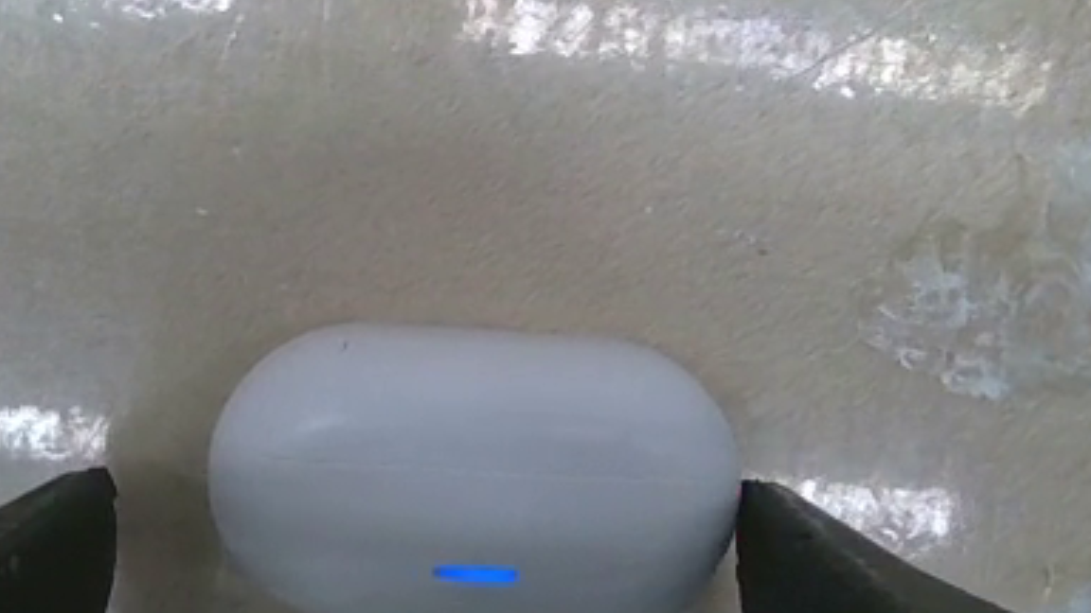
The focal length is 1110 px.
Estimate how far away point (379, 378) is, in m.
0.133
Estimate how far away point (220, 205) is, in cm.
15.0
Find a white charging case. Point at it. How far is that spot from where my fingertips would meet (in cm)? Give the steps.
Where the fingertips would meet: pixel (419, 507), depth ≈ 14.8 cm
White charging case: pixel (470, 478), depth ≈ 13.2 cm
Forward = object depth − fingertip depth = 13.2 − 14.8 = -1.6 cm
Right of the fingertips ≈ 0.7 cm
Down from the fingertips ≈ -0.6 cm
Distance = √(forward² + right² + down²) = √((-1.6)² + 0.7² + (-0.6)²) = 1.8 cm
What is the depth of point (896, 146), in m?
0.152
